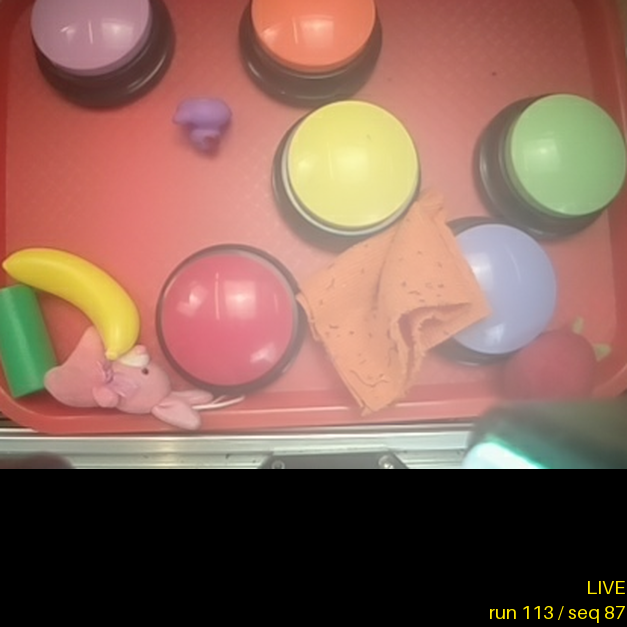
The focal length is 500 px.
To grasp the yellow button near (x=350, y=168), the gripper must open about 0.08 metres.
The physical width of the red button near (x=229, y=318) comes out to 0.08 metres.
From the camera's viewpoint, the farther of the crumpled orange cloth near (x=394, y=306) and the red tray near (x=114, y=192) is the red tray.
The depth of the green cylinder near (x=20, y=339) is 0.27 metres.
